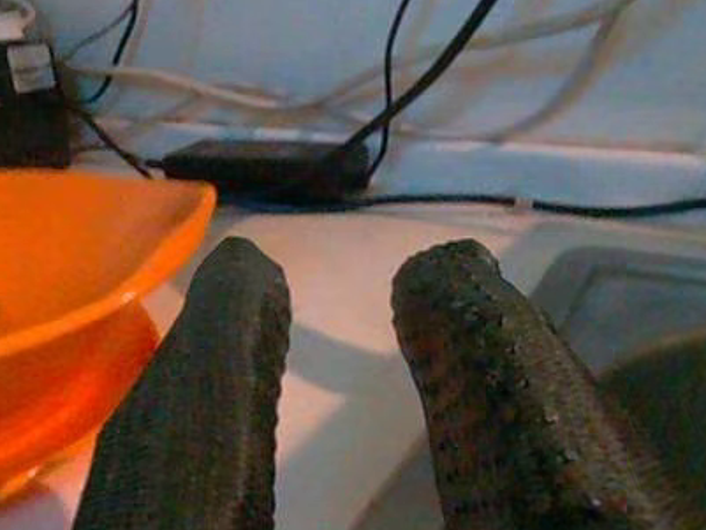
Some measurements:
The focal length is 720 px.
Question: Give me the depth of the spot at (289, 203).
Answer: approximately 438 millimetres

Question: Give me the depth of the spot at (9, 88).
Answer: approximately 501 millimetres

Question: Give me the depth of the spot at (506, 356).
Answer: approximately 72 millimetres

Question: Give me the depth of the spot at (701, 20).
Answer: approximately 344 millimetres

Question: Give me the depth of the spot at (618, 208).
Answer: approximately 391 millimetres

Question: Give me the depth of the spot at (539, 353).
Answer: approximately 72 millimetres

